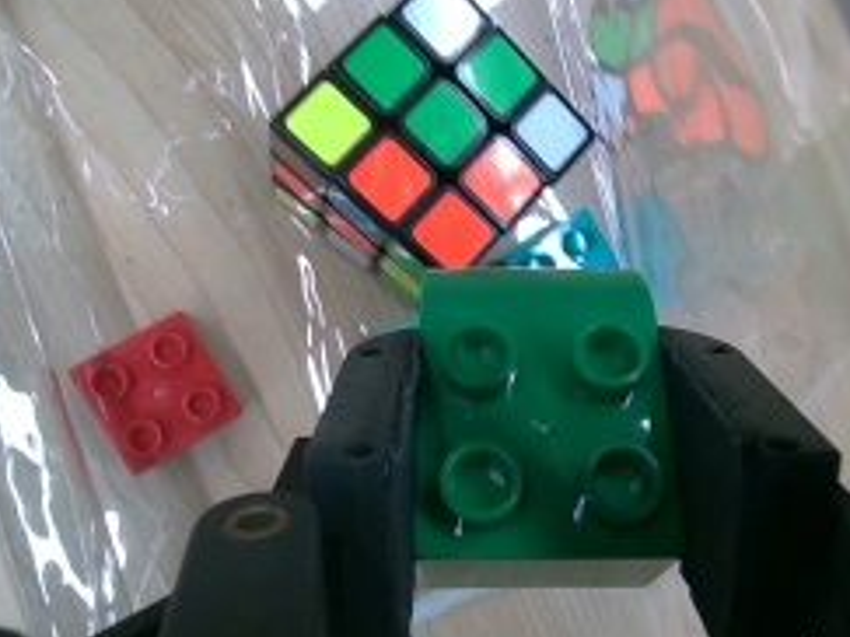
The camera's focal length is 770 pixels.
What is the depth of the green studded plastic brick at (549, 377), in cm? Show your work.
Physical size ≈ 3.7 cm
Opposite edges: (549, 271), (549, 558)
Size in pixels = 558 - 271 = 287 px
Depth = focal length · physical size / size in pixels = 770 · 3.7 / 287 = 9.9 cm
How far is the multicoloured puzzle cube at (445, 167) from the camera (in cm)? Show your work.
Physical size ≈ 5.3 cm
Opposite edges: (339, 61), (508, 230)
Size in pixels = √((508 - 339)² + (230 - 61)²) = 239 px
Depth = focal length · physical size / size in pixels = 770 · 5.3 / 239 = 17.1 cm
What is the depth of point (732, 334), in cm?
26.7
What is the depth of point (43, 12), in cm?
20.4
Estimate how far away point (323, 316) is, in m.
0.225
